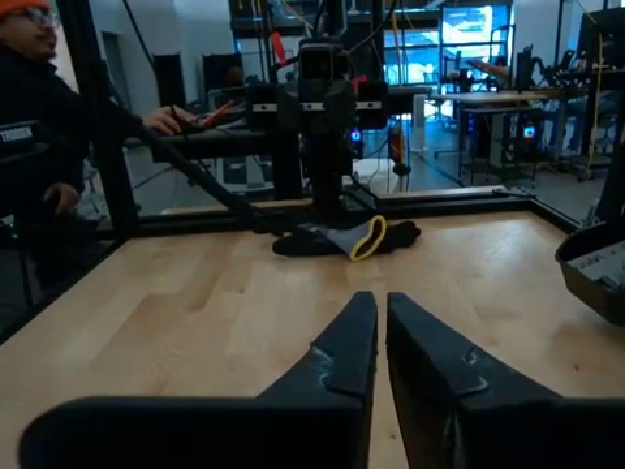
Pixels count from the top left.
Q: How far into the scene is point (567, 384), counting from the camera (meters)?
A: 0.323 m
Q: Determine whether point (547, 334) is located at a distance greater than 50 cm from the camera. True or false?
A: false
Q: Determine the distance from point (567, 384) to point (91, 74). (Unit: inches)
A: 29.8 in
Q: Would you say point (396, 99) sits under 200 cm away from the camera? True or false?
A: true
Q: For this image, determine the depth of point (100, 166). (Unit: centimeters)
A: 72.9 cm
